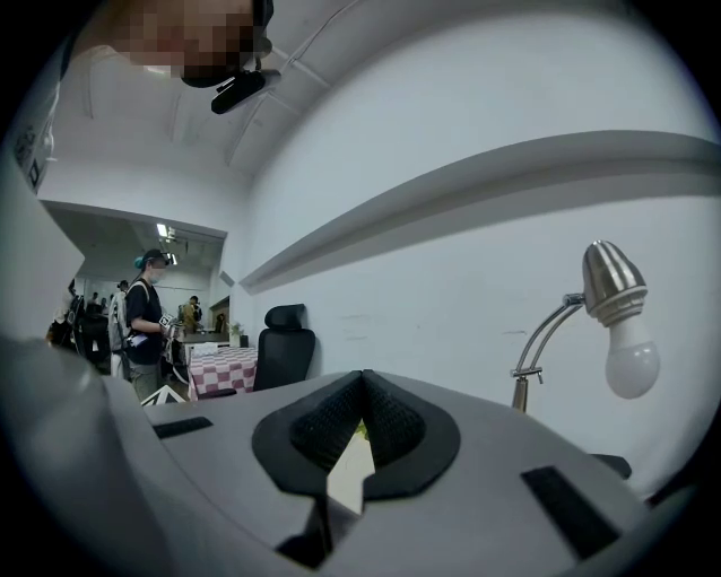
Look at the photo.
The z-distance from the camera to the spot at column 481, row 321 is 47.0 centimetres.
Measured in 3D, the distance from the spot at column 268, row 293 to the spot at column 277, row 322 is 58.1 centimetres.
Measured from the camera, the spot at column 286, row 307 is 105.2 centimetres away.
